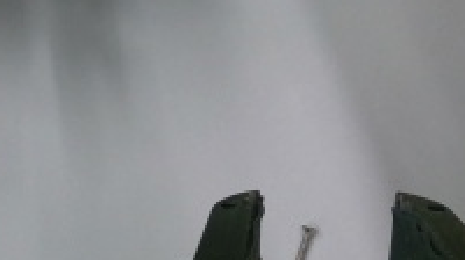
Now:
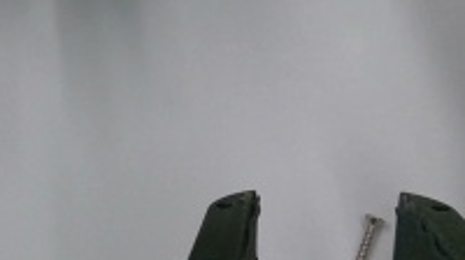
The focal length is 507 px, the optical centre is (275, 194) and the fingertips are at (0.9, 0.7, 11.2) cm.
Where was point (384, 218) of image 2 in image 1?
[316, 227]
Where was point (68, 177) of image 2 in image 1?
[66, 203]
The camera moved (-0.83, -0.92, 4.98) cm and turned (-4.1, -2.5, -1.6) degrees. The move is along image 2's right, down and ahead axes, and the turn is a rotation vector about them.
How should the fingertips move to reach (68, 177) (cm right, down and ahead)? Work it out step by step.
In image 1: (66, 203)
Lens distortion: small
Corrected for the turn = (66, 203) rotated by (4.1, 2.5, 1.6) degrees = (91, 161)
Disparity in x = 91 − 68 = 23 px
Pixels from centre = 91 − 275 = -184 px
Depth = (focal length × move right − pixels from centre × move ahead) / disparity = (507 × (-0.83) − (-184) × 4.98) / 23 = (-420.81 − (-916.32)) / 23 = 495.51 / 23 = 21.5 cm
Right of the camera = (x − centre x) × depth / focal length = (68 − 275) × 21.5 / 507 = -8.8 cm
Down from the camera = (y − centre y) × depth / focal length = (177 − 194) × 21.5 / 507 = -0.7 cm
Offset = (right, down, depth) − fingertips = (-8.8, -0.7, 21.5) − (0.9, 0.7, 11.2) = (-9.7, -1.4, 10.3) cm
Between the fingers? no
